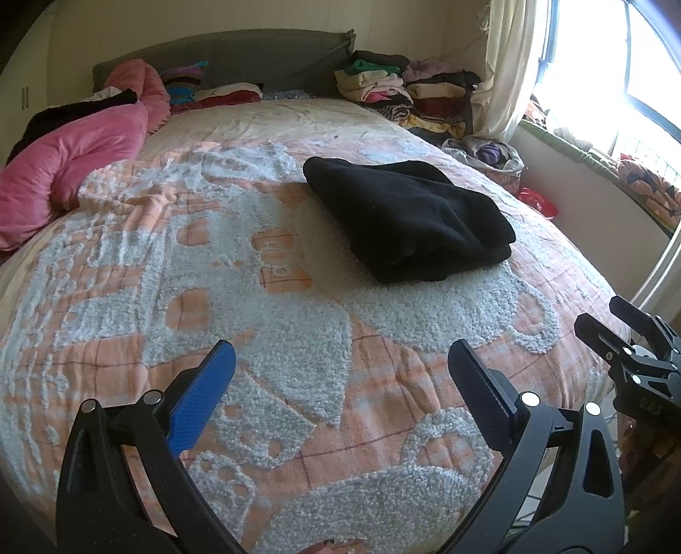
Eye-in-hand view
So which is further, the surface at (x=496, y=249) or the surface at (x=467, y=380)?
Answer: The surface at (x=496, y=249)
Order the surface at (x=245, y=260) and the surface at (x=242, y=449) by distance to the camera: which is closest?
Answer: The surface at (x=242, y=449)
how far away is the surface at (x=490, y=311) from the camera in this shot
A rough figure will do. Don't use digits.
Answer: Nine inches
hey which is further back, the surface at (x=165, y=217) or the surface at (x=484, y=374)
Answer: The surface at (x=165, y=217)
